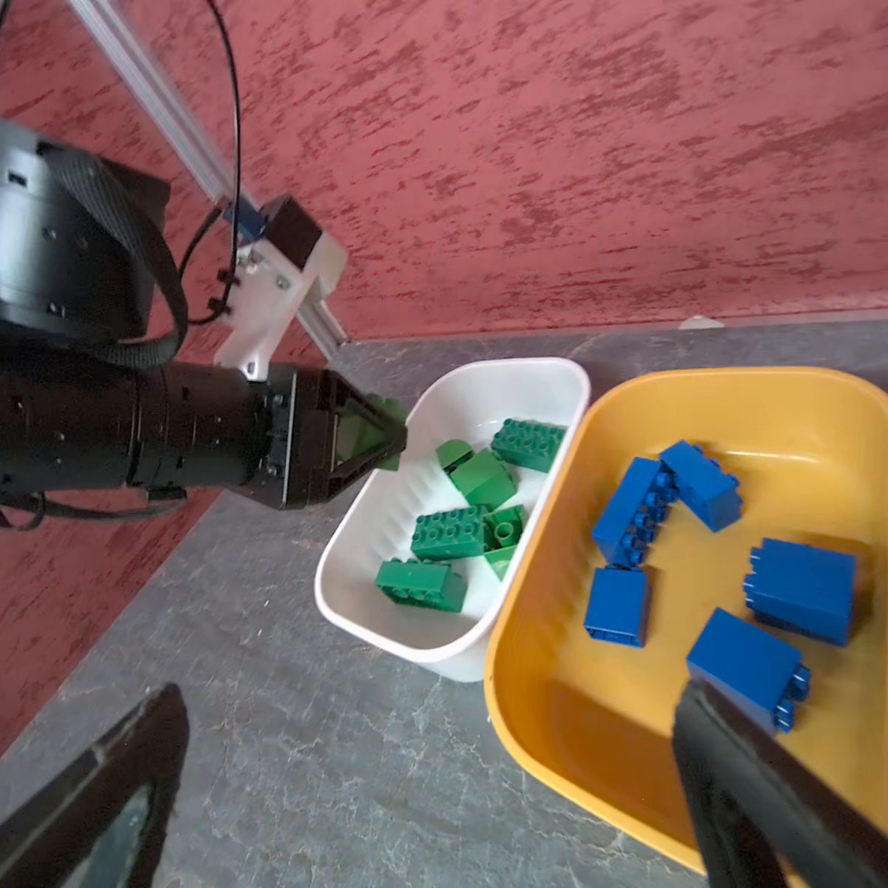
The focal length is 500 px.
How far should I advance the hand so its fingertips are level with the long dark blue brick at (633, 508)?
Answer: 7.9 in.
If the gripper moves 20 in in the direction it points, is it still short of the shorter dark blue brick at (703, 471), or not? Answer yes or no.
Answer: No.
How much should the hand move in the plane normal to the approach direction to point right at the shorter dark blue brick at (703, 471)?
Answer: 7.0 in to the right, 2.9 in down.
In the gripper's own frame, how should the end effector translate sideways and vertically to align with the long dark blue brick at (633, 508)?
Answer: 5.4 in to the right, 3.8 in down.
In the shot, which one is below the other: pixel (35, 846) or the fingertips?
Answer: Pixel (35, 846).
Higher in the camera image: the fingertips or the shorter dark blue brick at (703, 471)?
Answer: The shorter dark blue brick at (703, 471).
